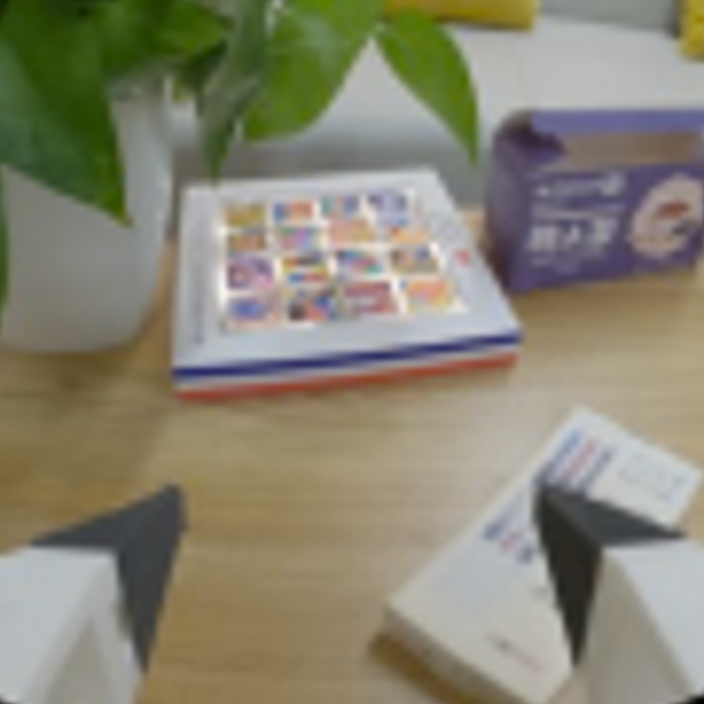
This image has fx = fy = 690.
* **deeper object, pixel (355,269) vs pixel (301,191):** pixel (301,191)
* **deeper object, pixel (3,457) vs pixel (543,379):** pixel (543,379)
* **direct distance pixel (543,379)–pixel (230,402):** 0.173 m
